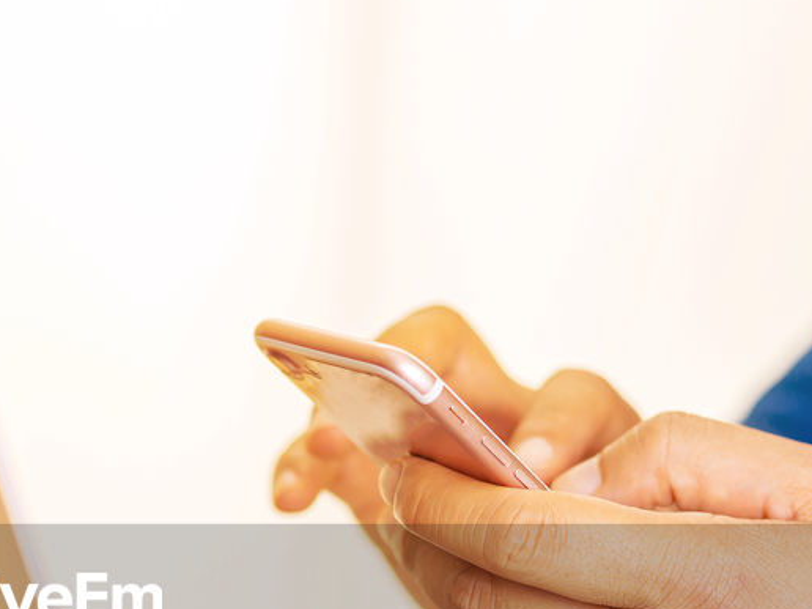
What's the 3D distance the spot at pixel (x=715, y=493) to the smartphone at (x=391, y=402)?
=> Approx. 10.7 centimeters.
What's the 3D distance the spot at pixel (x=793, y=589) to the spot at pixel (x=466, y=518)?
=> Approx. 8.8 centimeters.
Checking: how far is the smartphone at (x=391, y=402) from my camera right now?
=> Approx. 64.9 centimeters.
